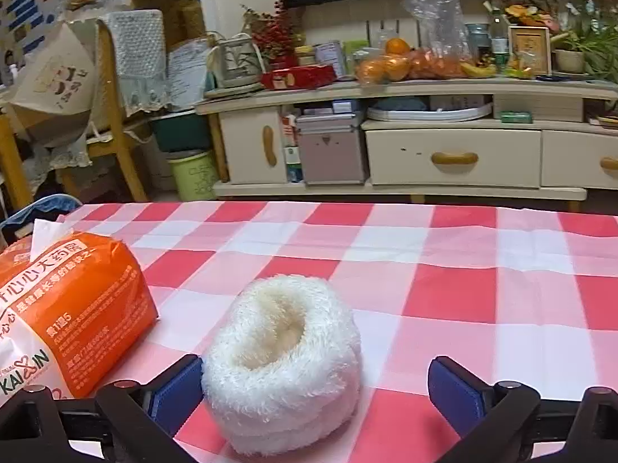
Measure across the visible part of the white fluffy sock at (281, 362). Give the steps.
Real span ≈ 6.6 cm
Endpoints: (281, 276), (281, 452)
Apparent span = 452 - 276 = 176 px
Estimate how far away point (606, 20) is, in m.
0.896
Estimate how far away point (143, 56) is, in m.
1.311
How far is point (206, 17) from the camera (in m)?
1.423
